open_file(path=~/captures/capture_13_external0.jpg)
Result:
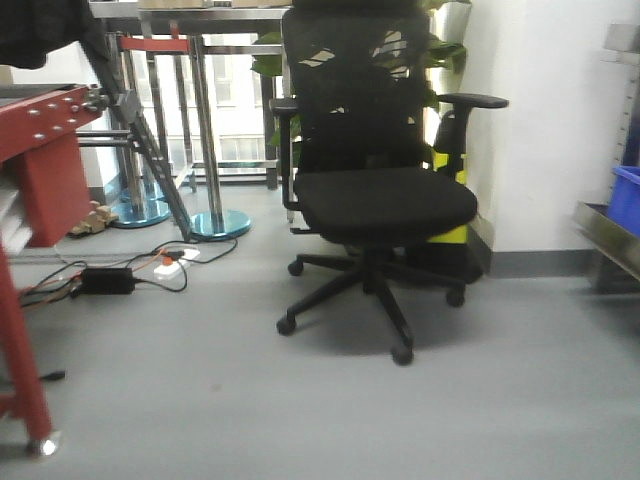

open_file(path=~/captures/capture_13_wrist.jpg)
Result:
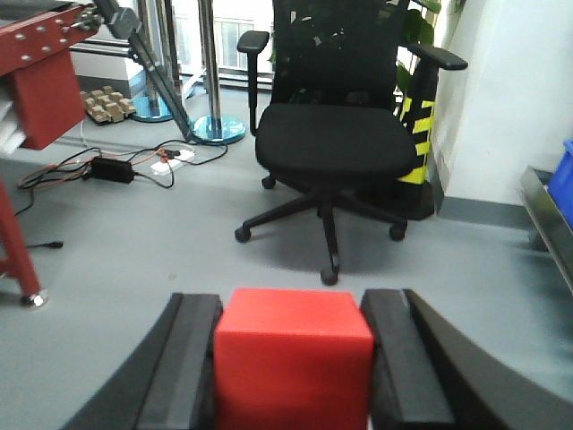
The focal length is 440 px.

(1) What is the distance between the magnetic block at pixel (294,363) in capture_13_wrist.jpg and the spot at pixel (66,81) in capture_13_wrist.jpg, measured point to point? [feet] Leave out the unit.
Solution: 4.6
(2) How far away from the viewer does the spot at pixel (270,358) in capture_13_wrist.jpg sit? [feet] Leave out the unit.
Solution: 0.3
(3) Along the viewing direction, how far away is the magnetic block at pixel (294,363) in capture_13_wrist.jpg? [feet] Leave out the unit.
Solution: 0.3
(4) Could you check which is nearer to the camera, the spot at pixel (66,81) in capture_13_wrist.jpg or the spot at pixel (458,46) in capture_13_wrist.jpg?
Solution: spot at pixel (66,81) in capture_13_wrist.jpg
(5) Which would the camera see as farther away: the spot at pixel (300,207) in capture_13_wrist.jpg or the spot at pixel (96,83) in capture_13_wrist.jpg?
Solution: spot at pixel (96,83) in capture_13_wrist.jpg
